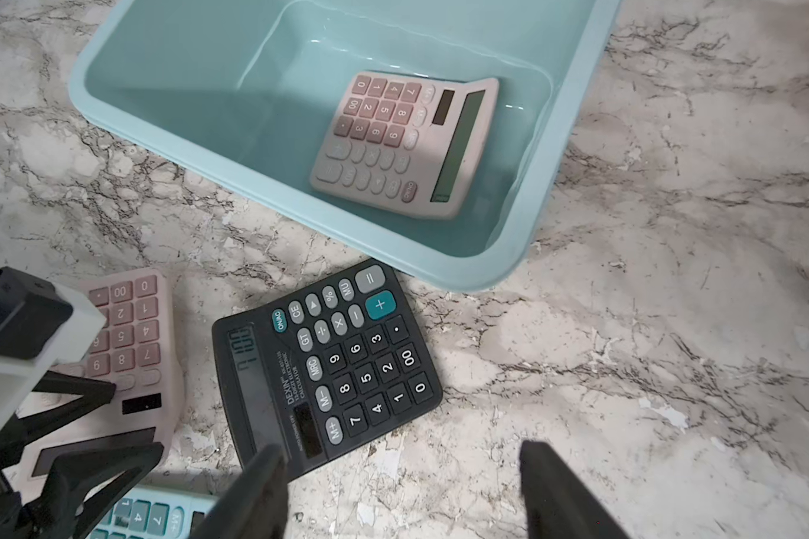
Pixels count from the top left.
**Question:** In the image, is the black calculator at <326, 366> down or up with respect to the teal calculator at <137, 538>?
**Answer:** up

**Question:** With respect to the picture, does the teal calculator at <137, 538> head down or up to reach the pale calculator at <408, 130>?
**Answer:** up

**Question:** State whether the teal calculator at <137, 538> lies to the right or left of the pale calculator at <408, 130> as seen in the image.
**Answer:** left

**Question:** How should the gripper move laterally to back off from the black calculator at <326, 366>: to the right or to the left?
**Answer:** right

